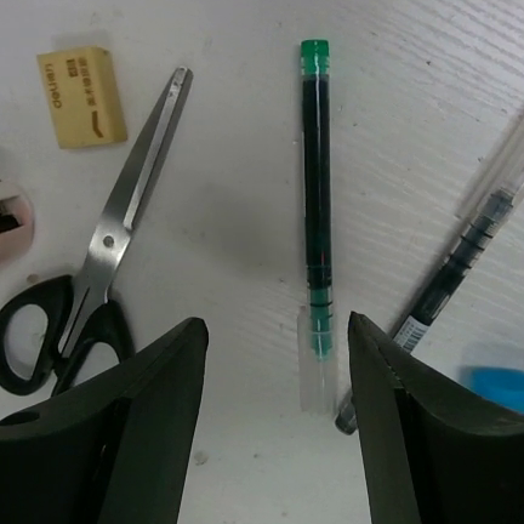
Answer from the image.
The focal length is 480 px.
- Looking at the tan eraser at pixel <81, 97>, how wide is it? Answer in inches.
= 0.9
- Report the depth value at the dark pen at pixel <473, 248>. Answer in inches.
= 6.7
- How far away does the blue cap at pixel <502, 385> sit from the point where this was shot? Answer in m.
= 0.177
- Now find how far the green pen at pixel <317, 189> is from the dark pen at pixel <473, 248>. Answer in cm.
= 5.9
